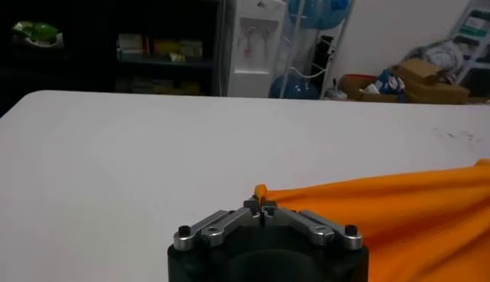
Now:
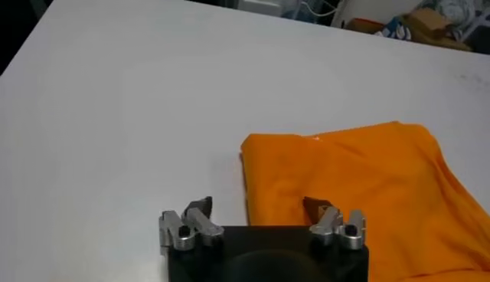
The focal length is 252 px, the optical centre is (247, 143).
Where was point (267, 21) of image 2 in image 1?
[229, 104]
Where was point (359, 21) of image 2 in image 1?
[350, 76]
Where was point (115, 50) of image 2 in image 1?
[49, 164]
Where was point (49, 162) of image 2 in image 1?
out of view
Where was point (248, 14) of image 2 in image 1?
[210, 99]
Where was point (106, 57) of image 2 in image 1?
[34, 173]
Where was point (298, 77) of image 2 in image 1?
[252, 166]
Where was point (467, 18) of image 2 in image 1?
[457, 63]
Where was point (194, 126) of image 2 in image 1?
[108, 254]
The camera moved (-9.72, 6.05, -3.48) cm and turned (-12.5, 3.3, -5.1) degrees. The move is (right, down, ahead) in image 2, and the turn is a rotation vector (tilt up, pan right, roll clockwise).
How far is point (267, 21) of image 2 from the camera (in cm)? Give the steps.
Match in image 1: (229, 104)
Lens distortion: small
With the camera's turn undone = (229, 104) rotated by (12.5, -3.3, 5.1) degrees = (219, 42)
Shift in x = 219 - 267 = -48 px
Pixels from centre = 219 - 247 = -28 px
Depth = (focal length * move right - pixels from centre * move ahead) / shift = (252 * (-9.72) - (-28) * (-3.48)) / (-48) = (-2449.44 - 97.44) / (-48) = -2546.88 / (-48) = 53.1 cm
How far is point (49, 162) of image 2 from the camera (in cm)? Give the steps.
Match in image 1: out of view, so can't triangulate
Depth: about 21.8 cm
